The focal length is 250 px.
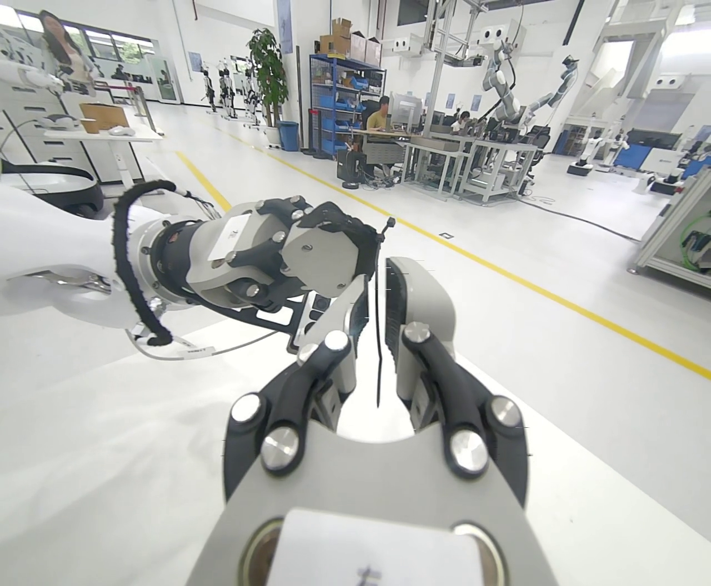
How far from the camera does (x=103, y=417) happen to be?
296 millimetres

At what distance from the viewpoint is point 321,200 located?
311.7 centimetres

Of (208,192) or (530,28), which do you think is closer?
(208,192)

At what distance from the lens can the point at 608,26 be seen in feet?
14.906

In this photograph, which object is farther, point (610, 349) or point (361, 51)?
point (361, 51)

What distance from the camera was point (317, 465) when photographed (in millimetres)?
56

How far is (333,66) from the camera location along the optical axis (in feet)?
13.665

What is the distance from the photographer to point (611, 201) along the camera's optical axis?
14.665 ft

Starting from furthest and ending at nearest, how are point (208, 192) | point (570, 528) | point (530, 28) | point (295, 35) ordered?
point (530, 28)
point (295, 35)
point (208, 192)
point (570, 528)

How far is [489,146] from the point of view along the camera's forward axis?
3.257 m

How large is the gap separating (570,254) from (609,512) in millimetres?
2873

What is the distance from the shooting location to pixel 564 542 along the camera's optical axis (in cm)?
25.9

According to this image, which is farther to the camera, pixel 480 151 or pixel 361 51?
pixel 361 51

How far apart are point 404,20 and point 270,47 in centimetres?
310.9

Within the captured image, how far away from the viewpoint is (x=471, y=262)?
2.193 metres

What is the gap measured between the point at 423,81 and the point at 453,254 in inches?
168.53

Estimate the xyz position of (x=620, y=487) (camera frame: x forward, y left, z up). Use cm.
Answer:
(30.5, -30.2, -26.6)

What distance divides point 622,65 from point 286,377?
25.811ft

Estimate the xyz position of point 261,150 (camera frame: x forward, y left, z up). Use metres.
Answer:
(4.878, 2.291, 2.444)

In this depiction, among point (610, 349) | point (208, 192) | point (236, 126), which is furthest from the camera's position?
point (236, 126)

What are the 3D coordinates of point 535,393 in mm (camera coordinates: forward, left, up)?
(1178, -756, -570)

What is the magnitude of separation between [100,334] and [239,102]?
709.2 cm

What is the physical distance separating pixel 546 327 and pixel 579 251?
1616 mm
